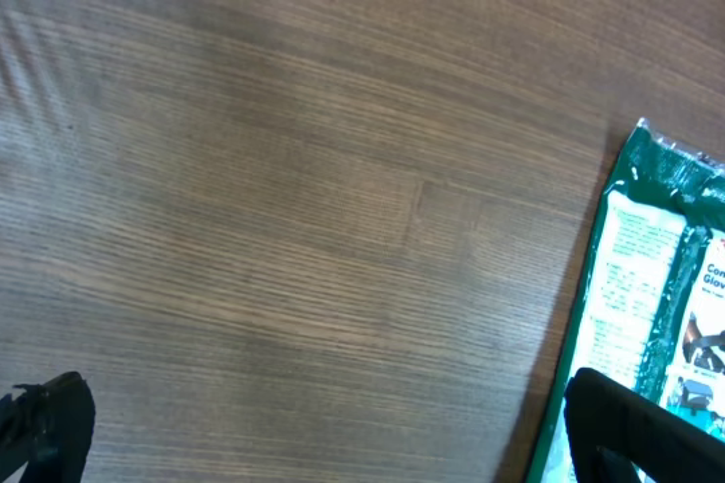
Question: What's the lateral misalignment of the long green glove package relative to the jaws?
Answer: 8.1 inches to the right.

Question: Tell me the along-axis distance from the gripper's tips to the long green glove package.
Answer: 6.2 inches.

